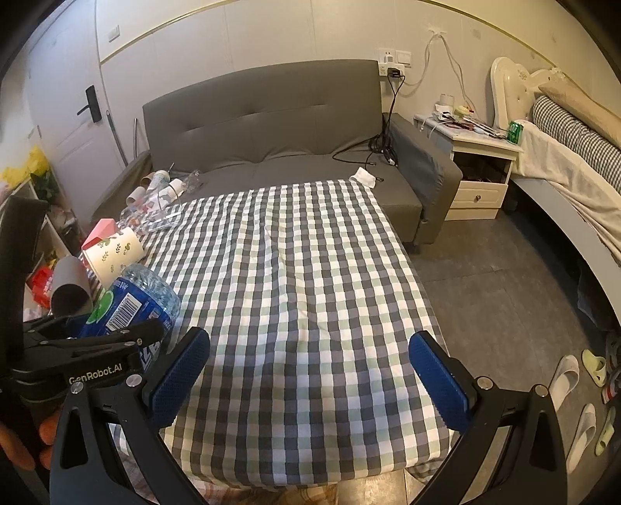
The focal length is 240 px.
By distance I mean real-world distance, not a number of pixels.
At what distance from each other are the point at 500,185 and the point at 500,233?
264 millimetres

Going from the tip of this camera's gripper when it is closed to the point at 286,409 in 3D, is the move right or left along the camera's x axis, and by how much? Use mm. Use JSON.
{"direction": "left", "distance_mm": 19}

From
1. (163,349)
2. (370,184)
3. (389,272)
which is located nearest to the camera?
(163,349)

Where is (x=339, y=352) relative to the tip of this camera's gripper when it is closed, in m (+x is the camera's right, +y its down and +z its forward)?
(0.023, 0.039, 0.057)

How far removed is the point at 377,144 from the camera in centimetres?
97.3

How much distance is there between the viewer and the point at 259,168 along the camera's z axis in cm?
94.7

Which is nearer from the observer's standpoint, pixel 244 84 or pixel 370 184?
pixel 370 184

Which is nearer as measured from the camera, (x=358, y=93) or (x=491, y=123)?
(x=358, y=93)

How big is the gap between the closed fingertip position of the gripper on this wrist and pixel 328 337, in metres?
0.073

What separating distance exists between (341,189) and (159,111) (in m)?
1.116

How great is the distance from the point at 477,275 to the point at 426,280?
0.257 meters

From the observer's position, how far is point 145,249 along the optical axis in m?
0.309

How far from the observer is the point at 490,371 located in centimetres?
56.0

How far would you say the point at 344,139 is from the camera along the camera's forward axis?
976 millimetres

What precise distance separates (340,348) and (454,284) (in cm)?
83.1

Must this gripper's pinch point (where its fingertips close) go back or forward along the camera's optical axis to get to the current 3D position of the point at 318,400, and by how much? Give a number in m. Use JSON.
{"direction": "forward", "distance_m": 0.029}

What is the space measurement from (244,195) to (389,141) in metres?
0.808

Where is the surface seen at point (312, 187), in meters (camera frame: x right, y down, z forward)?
(0.004, -0.120, 0.374)

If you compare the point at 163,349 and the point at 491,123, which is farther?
the point at 491,123

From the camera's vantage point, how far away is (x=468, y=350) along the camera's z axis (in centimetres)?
62.9

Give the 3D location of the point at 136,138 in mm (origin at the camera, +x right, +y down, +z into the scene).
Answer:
(-992, -704, 963)

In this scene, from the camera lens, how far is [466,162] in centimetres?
100.4

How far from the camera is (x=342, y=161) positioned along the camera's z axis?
912 mm

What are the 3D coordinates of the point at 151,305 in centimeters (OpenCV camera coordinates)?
(-13.0, 3.6, 16.2)

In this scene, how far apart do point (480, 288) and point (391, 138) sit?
725 millimetres

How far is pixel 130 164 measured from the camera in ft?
2.971

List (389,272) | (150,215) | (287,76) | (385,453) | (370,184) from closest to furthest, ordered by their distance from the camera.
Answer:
1. (385,453)
2. (389,272)
3. (150,215)
4. (370,184)
5. (287,76)
